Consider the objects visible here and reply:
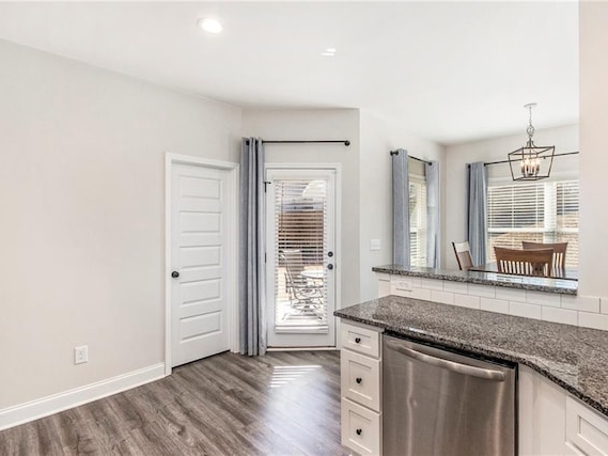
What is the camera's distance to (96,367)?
9.21ft

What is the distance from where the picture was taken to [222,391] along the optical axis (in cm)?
286

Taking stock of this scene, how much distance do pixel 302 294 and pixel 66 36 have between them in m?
3.00

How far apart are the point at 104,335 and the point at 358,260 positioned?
8.24 feet

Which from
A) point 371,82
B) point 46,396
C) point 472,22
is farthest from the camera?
point 371,82

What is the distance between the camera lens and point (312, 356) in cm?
362

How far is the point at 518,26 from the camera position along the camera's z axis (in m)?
2.21

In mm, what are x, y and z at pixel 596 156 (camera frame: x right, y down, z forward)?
(1368, -335, 1557)

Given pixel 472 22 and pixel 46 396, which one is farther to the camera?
pixel 46 396

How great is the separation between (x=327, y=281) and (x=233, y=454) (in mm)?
2023

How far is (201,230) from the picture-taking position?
11.6ft

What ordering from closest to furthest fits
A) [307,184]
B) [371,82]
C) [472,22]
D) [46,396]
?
[472,22] → [46,396] → [371,82] → [307,184]

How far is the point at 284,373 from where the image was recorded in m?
3.20

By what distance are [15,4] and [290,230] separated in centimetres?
272

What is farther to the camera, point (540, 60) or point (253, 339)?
point (253, 339)

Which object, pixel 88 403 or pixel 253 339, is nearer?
pixel 88 403

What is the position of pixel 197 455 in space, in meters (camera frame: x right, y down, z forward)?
(-0.65, 1.38, 2.06)

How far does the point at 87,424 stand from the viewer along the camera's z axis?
7.93 ft

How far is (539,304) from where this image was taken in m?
1.75

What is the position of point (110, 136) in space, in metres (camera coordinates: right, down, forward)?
(-1.62, -0.77, 2.87)

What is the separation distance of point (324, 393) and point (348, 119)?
9.30ft

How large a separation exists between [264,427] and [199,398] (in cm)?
70

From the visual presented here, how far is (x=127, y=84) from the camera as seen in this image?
2.97 meters
